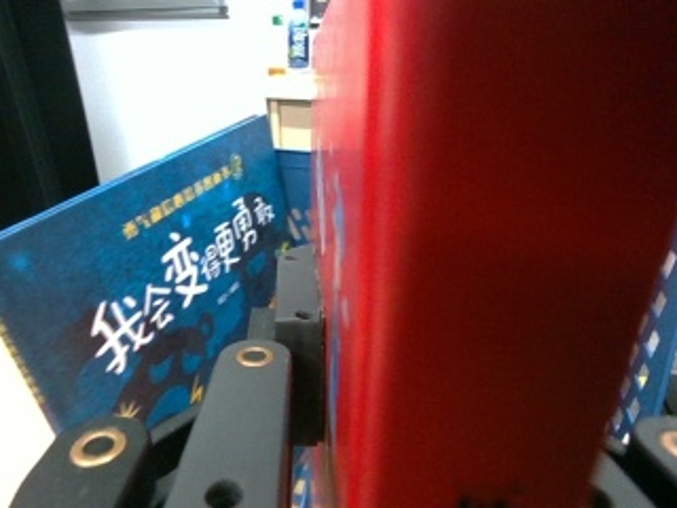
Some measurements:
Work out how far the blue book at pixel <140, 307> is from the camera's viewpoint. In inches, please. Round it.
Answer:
8 in.
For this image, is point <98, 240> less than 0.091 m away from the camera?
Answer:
No.
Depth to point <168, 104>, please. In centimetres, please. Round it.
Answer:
156 cm.
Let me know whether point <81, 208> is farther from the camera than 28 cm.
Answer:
No.
